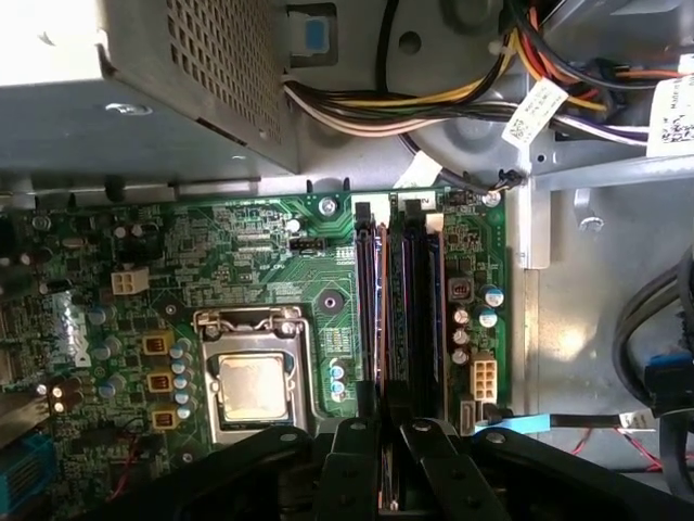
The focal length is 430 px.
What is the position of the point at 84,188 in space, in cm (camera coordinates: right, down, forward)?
(-12.3, -3.6, 19.9)

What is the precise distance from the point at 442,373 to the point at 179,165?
13.5 centimetres

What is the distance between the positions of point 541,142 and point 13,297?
255mm

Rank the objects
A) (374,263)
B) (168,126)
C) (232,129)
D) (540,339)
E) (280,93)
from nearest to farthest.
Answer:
1. (168,126)
2. (232,129)
3. (280,93)
4. (374,263)
5. (540,339)

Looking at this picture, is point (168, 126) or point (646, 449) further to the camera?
point (646, 449)

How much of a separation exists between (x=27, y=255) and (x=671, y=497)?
236mm

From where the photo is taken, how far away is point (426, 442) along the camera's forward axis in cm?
10.8

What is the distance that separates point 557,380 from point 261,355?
0.490 ft

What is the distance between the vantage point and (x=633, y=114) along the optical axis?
0.175 meters

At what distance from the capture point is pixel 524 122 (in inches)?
6.32

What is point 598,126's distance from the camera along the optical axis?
0.167 m

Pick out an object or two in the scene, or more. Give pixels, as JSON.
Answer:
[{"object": "thin dark-green ram stick", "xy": [383, 315]}]

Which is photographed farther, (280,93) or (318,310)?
(318,310)

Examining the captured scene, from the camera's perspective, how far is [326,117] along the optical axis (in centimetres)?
17.6

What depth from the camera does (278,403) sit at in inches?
7.89

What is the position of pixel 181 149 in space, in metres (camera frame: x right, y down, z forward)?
(-0.041, -0.029, 0.106)

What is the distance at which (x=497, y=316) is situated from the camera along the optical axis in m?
0.196

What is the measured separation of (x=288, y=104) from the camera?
181 millimetres
